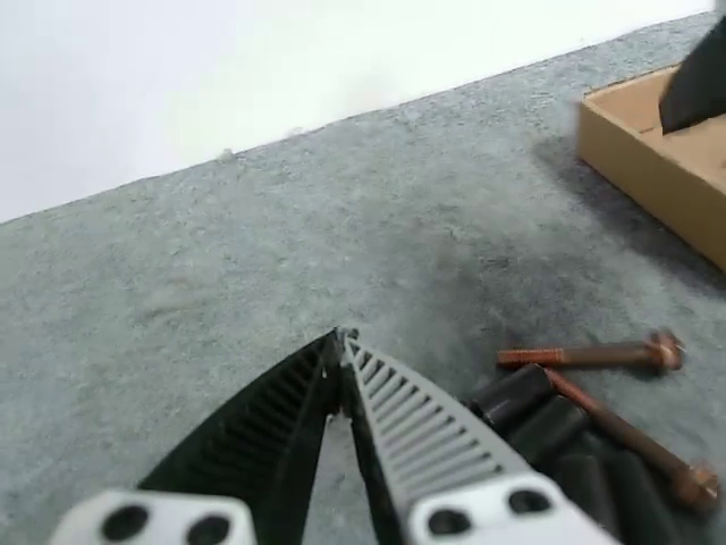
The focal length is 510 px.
So how far away from us is pixel column 114, row 212 in this picture? Roughly is fine.
42 centimetres
ok so pixel column 390, row 417 and pixel column 427, row 185, which one is further away from the camera in this shot
pixel column 427, row 185
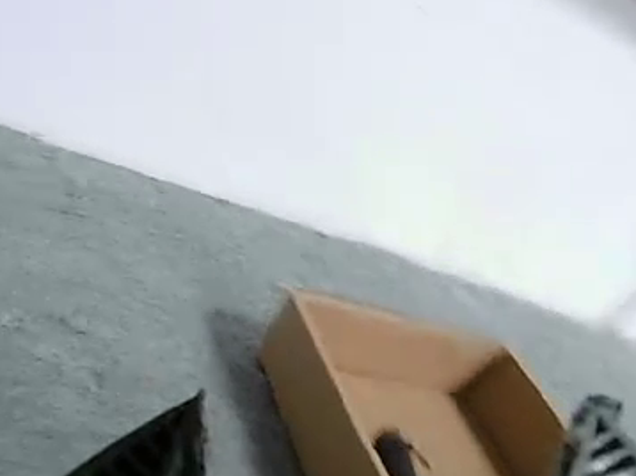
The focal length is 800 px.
So how far away from us is pixel column 356, row 439 in this picture? Roughly is fine.
31 centimetres
ok so pixel column 231, row 201 and pixel column 43, row 315, which one is further away from the camera in this shot
pixel column 231, row 201
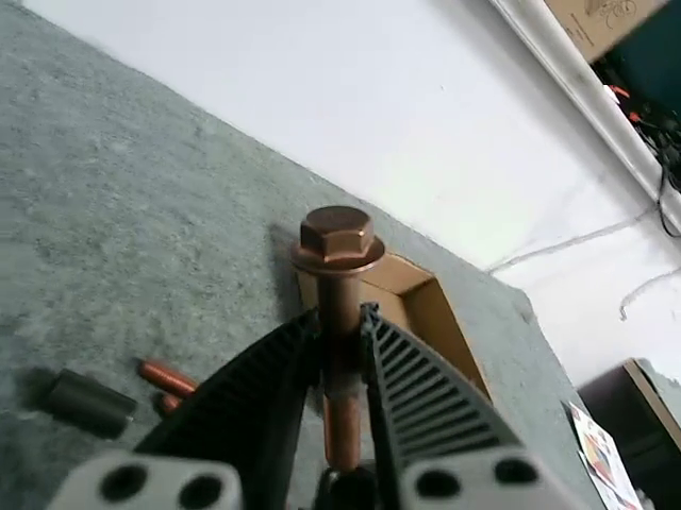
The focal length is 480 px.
So how far away from us is pixel column 670, row 61 in this picture? Roughly is fine.
65 centimetres
ok so pixel column 445, row 271 and pixel column 14, row 45, which one is further away from the camera in this shot
pixel column 445, row 271
